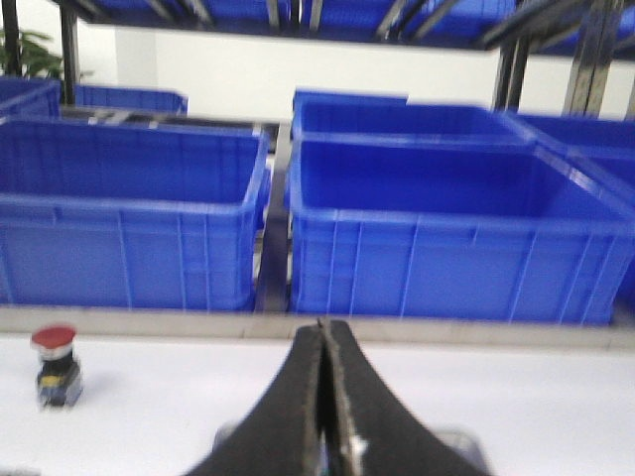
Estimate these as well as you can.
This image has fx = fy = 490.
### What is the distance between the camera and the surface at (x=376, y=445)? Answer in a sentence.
The distance from the camera to the surface at (x=376, y=445) comes out to 2.7 inches.

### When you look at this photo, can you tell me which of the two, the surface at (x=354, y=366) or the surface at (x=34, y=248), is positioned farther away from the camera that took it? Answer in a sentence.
Depth comparison of the surface at (x=354, y=366) and the surface at (x=34, y=248): the farther is the surface at (x=34, y=248).

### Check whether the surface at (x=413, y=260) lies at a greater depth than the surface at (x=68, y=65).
no

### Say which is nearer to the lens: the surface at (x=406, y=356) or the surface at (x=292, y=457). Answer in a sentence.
Of the surface at (x=406, y=356) and the surface at (x=292, y=457), nearest the camera position is the surface at (x=292, y=457).

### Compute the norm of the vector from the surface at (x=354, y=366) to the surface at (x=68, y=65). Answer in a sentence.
The estimated distance from the surface at (x=68, y=65) to the surface at (x=354, y=366) is 99.4 inches.

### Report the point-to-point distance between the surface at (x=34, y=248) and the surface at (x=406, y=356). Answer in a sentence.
In the real scene, the surface at (x=34, y=248) and the surface at (x=406, y=356) are separated by 17.8 inches, point to point.

